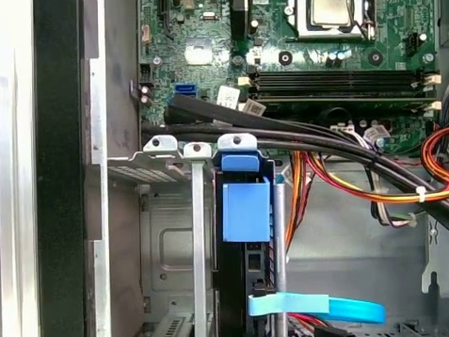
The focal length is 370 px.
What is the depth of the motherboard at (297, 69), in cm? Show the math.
Actual size ≈ 24.4 cm
Edge pixels: (140, 69), (435, 69)
Apparent size = 435 - 140 = 295 px
Depth = focal length * actual size / apparent size = 370 * 24.4 / 295 = 30.6 cm
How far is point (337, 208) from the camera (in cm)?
32.7
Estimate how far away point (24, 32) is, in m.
0.327
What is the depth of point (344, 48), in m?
0.307
